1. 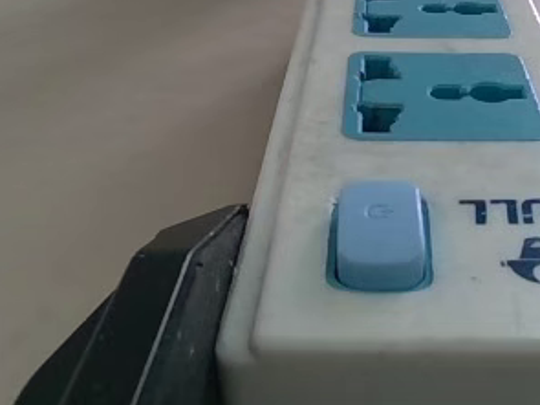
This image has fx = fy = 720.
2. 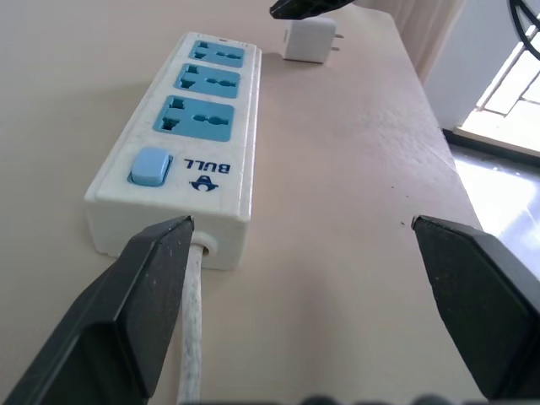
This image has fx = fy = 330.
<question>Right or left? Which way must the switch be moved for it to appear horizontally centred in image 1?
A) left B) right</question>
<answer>A)</answer>
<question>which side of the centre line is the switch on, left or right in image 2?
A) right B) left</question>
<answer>B)</answer>
